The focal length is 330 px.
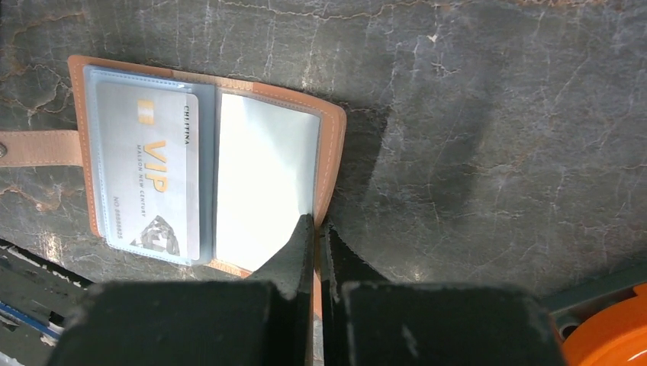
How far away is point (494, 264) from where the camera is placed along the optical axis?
139 mm

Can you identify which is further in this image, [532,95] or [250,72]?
[250,72]

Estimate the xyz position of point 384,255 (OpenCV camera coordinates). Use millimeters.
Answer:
(29, 33, 154)

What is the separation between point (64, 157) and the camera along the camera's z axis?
19.9 centimetres

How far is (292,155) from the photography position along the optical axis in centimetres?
15.2

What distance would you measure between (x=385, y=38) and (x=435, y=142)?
4.6cm

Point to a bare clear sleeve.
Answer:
(262, 174)

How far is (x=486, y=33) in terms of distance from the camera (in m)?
0.118

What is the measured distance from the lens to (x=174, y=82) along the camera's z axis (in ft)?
0.491

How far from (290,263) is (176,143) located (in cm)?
10.0

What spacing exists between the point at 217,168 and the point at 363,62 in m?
0.087

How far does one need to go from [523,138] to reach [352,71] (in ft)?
0.232

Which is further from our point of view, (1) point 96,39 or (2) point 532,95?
(1) point 96,39

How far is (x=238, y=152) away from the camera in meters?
0.160

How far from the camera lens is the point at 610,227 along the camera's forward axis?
4.81 inches

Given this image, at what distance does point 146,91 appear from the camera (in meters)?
0.153

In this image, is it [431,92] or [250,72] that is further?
[250,72]

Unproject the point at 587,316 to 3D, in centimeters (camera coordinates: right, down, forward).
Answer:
(10.0, 5.0, 12.3)

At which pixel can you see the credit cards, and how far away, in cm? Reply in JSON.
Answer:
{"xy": [144, 174], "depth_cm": 16.7}
